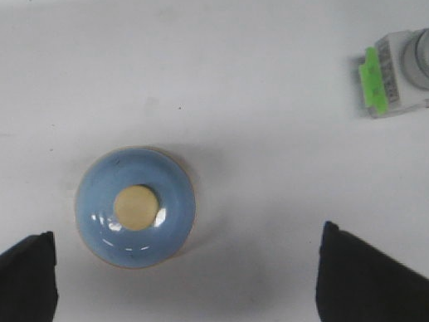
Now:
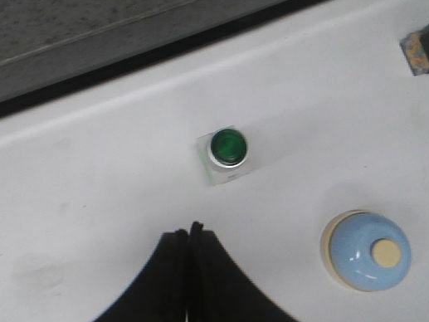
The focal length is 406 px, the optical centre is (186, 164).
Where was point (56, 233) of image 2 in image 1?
[141, 132]
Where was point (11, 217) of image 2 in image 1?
[83, 97]
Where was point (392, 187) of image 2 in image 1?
out of view
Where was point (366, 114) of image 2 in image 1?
out of view
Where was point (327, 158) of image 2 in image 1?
out of view
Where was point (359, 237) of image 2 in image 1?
out of view
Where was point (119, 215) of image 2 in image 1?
[229, 127]
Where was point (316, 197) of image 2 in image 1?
out of view
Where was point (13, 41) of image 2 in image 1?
out of view
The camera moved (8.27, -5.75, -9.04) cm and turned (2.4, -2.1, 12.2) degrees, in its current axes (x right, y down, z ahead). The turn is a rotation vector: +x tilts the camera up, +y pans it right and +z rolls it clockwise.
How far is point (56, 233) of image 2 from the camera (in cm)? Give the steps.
In image 1: (141, 132)
Lens distortion: small
With the camera's turn undone = (141, 132) rotated by (-2.4, 2.1, -12.2) degrees = (152, 158)
Disparity in x = 152 − 56 = 96 px
Pixels from centre = 152 − 186 = -34 px
Depth = (focal length × move right − pixels from centre × move ahead) / disparity = (406 × 8.27 − (-34) × (-9.04)) / 96 = (3357.62 − 307.36) / 96 = 3050.26 / 96 = 31.8 cm
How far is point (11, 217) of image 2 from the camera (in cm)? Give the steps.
In image 1: (83, 97)
Lens distortion: small
With the camera's turn undone = (83, 97) rotated by (-2.4, 2.1, -12.2) degrees = (89, 136)
Disparity in y = 136 − 217 = -81 px
Pixels from centre = 136 − 164 = -28 px
Depth = (focal length × move down − pixels from centre × move ahead) / disparity = (406 × (-5.75) − (-28) × (-9.04)) / (-81) = (-2334.5 − 253.12) / (-81) = -2587.62 / (-81) = 31.9 cm
